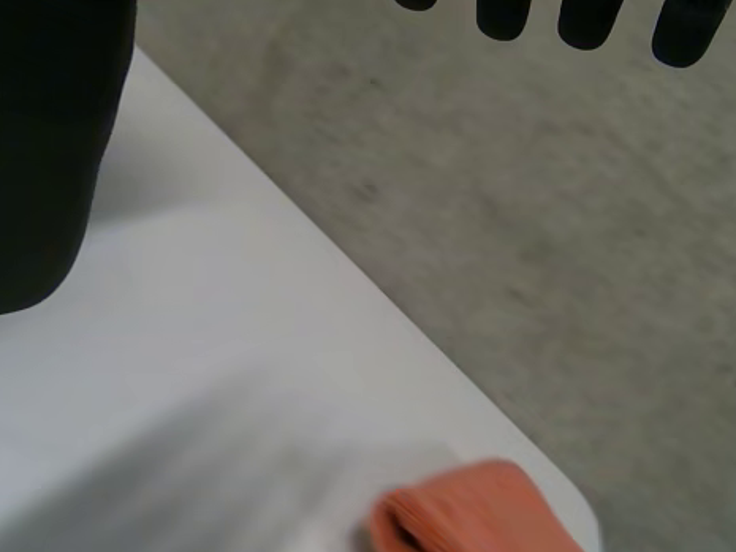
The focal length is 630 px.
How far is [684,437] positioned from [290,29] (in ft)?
2.074

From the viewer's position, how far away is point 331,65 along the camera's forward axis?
70.3 centimetres

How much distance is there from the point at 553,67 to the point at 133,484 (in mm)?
551

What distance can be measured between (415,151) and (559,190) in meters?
0.163

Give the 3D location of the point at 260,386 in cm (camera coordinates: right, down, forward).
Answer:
(-7.2, 7.4, 42.6)

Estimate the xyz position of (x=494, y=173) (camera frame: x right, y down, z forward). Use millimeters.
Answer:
(138, -112, 673)

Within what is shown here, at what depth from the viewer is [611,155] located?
0.635m

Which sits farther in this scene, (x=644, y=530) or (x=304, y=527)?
(x=644, y=530)

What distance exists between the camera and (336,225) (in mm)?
738

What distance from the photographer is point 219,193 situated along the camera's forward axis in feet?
1.992

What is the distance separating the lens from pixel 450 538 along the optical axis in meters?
0.331

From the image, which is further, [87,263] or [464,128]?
[464,128]

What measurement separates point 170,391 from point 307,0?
19.93 inches

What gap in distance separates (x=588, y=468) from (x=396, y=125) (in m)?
0.445

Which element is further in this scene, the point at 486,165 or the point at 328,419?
the point at 486,165

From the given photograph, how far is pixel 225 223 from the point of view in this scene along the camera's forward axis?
568 mm

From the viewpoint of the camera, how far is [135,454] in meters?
0.314

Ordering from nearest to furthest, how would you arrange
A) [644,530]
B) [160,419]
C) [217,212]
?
1. [160,419]
2. [217,212]
3. [644,530]

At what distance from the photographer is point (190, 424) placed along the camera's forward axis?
0.355 m

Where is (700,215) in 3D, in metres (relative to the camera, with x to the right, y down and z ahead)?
(0.340, -0.062, 0.621)

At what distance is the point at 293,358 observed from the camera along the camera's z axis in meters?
0.481

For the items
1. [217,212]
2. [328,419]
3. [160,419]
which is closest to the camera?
[160,419]

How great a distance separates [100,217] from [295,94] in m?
0.348
